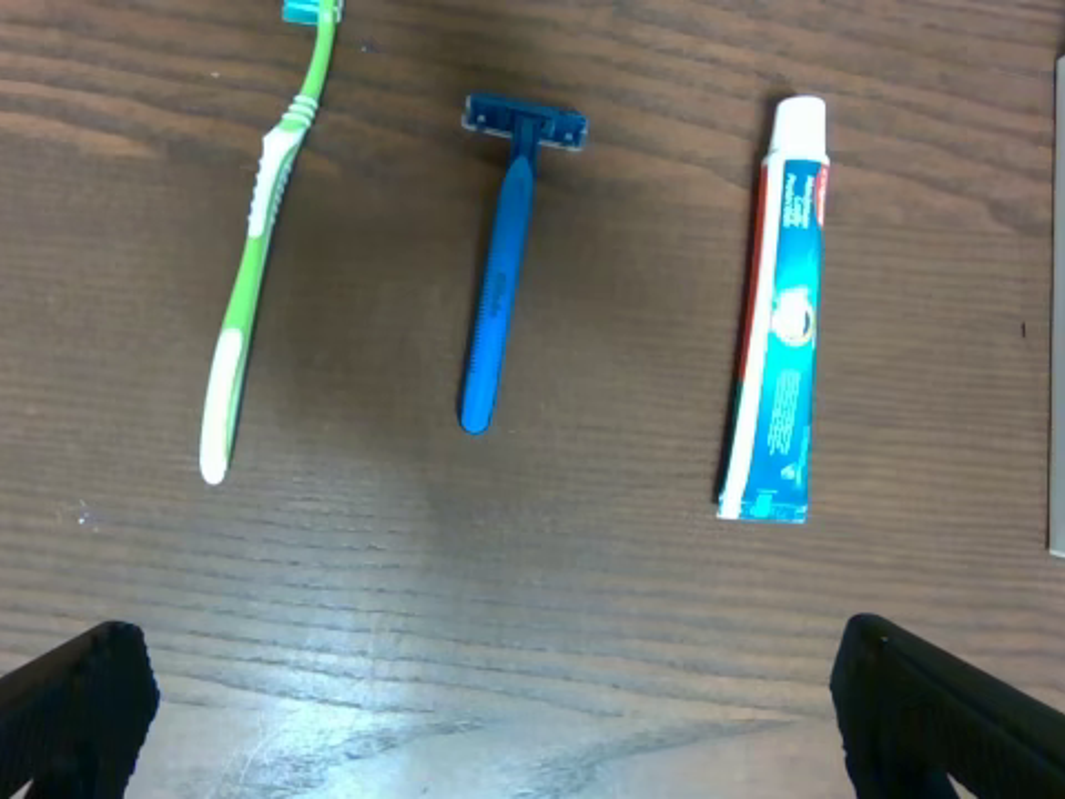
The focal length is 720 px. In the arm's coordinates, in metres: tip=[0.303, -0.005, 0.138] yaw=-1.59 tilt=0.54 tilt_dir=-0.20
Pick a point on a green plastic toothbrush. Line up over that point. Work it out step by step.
Green plastic toothbrush: pixel (289, 129)
Where the gripper would land: (426, 536)
Offset right in the picture ≈ -0.048 m
Offset up in the picture ≈ 0.133 m
Picture right, in the arm's axes = (cos(yaw), sin(yaw)) = (cos(-1.59), sin(-1.59)) = (-0.019, -1.000)
Picture up, in the arm's axes = (-sin(yaw), cos(yaw)) = (1.000, -0.019)
Move = offset right × picture right + offset up × picture up = -0.048 × (-0.019, -1.000) + 0.133 × (1.000, -0.019) = (0.134, 0.045) m
Target = tip + move = (0.303, -0.005) + (0.134, 0.045) = (0.437, 0.040) m
Length of the move = √(0.134² + 0.045²) = 0.141 m
Lined up before the move (within 0.02 m)? 0.141 ≥ 0.02, so no
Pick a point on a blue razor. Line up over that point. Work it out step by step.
Blue razor: pixel (526, 123)
Where the gripper would land: (426, 536)
Offset right in the picture ≈ 0.030 m
Offset up in the picture ≈ 0.139 m
Picture right, in the arm's axes = (cos(yaw), sin(yaw)) = (cos(-1.59), sin(-1.59)) = (-0.019, -1.000)
Picture up, in the arm's axes = (-sin(yaw), cos(yaw)) = (1.000, -0.019)
Move = offset right × picture right + offset up × picture up = 0.030 × (-0.019, -1.000) + 0.139 × (1.000, -0.019) = (0.138, -0.033) m
Target = tip + move = (0.303, -0.005) + (0.138, -0.033) = (0.441, -0.038) m
Length of the move = √(0.138² + (-0.033)²) = 0.142 m
Lined up before the move (within 0.02 m)? 0.142 ≥ 0.02, so no
